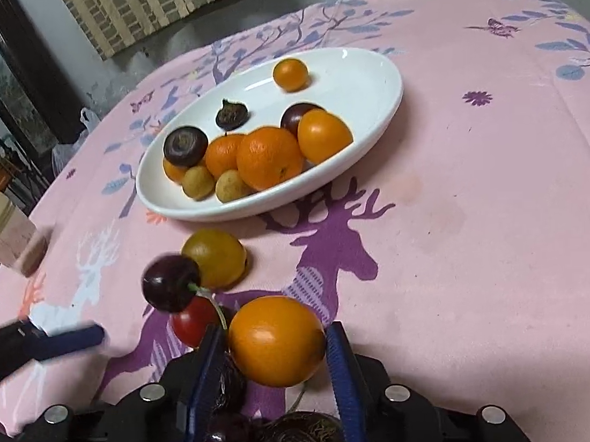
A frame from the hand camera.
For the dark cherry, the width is 2.7 centimetres.
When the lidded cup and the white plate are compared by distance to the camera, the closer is the white plate.
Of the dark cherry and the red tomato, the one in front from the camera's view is the dark cherry.
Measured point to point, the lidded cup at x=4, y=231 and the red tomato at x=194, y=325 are 34.6 centimetres apart.
